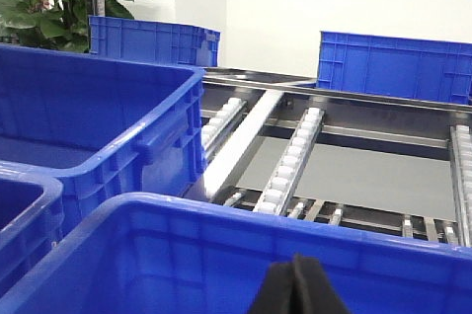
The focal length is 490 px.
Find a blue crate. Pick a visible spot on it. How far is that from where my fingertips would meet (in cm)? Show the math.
Where the fingertips would meet: at (296, 298), depth ≈ 11.7 cm
Blue crate: at (117, 38), depth ≈ 182.9 cm
Forward = object depth - fingertip depth = 182.9 - 11.7 = 171.2 cm
Right of the fingertips ≈ -62.7 cm
Down from the fingertips ≈ -50.5 cm
Distance = sqrt(forward^2 + right^2 + down^2) = sqrt(171.2^2 + (-62.7)^2 + (-50.5)^2) = 189.2 cm
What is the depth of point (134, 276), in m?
0.444
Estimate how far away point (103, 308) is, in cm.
40.6
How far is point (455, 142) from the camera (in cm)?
95.1
